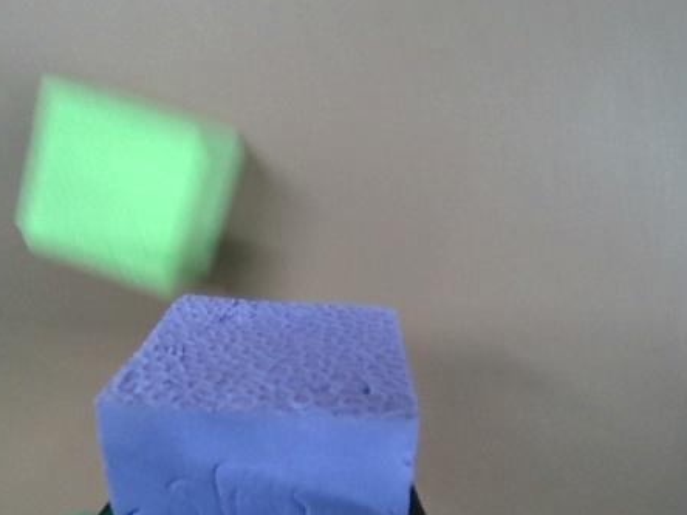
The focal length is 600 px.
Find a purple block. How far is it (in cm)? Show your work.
Pixel: (260, 418)
Edge pixels: (105, 468), (412, 468)
Size in pixels = 412 - 105 = 307 px
Real size ~ 5.7 cm
Depth = focal length * real size / size in pixels = 600 * 5.7 / 307 = 11.1 cm
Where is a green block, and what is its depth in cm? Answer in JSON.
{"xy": [129, 177], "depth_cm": 21.5}
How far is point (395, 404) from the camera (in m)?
0.112
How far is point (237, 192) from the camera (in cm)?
27.2
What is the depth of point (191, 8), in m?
0.256
